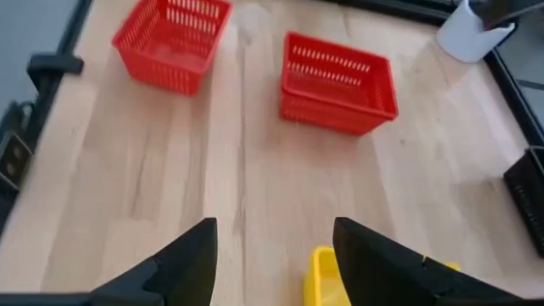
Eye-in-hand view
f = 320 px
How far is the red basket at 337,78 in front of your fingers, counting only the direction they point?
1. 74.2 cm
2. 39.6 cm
2. 39.6 cm
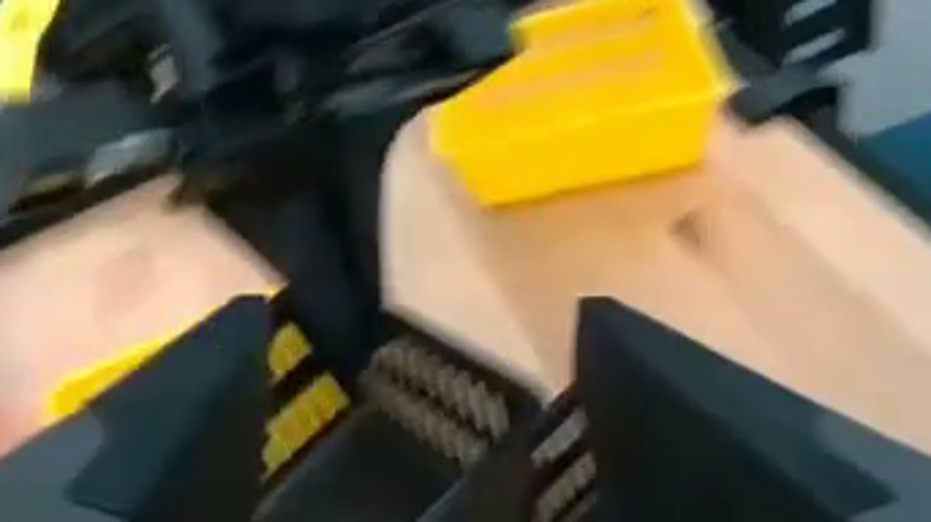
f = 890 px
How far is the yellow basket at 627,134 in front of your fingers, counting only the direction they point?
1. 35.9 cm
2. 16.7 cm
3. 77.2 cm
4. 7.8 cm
1. 35.9 cm
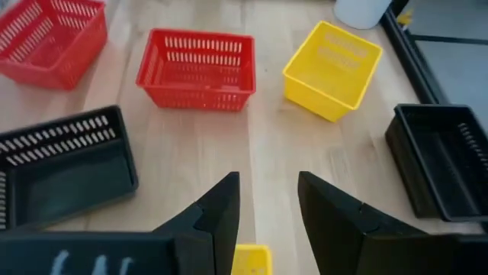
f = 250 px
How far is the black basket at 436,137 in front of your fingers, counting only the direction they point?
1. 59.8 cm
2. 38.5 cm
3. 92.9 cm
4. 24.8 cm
4. 24.8 cm
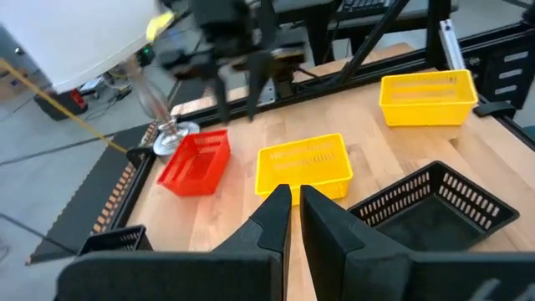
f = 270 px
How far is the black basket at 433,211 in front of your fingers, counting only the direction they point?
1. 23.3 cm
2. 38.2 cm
1. 23.3 cm
